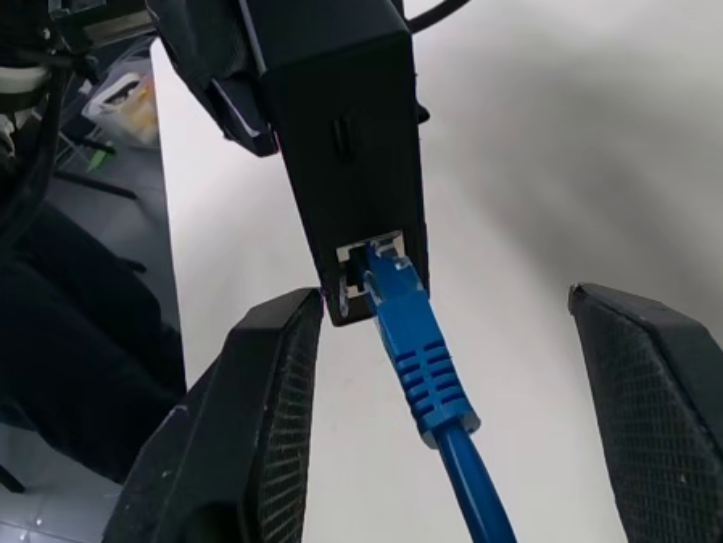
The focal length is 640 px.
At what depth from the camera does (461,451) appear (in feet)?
0.285

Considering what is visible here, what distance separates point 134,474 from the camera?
6.5 cm

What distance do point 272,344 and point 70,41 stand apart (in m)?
0.176

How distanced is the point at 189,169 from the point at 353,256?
0.307 metres

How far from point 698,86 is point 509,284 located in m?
0.100

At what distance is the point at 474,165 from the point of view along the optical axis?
0.870ft

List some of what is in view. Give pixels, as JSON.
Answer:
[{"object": "blue Ethernet cable", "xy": [432, 379]}]

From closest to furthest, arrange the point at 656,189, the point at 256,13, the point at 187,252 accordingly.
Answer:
the point at 256,13, the point at 656,189, the point at 187,252

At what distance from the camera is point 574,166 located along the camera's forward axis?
0.235 m

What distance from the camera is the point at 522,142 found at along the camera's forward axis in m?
0.257

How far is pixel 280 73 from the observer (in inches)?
3.46

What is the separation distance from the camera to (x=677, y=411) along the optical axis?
0.215 feet

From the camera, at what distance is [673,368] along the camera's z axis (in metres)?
0.068

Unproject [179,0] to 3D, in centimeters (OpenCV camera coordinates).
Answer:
(-2.9, -4.3, 9.9)

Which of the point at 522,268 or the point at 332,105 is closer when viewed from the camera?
the point at 332,105

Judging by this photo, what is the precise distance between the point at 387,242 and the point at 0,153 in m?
0.176

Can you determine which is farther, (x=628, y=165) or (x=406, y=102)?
(x=628, y=165)

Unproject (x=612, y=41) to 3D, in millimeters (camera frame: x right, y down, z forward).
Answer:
(105, -97, 258)
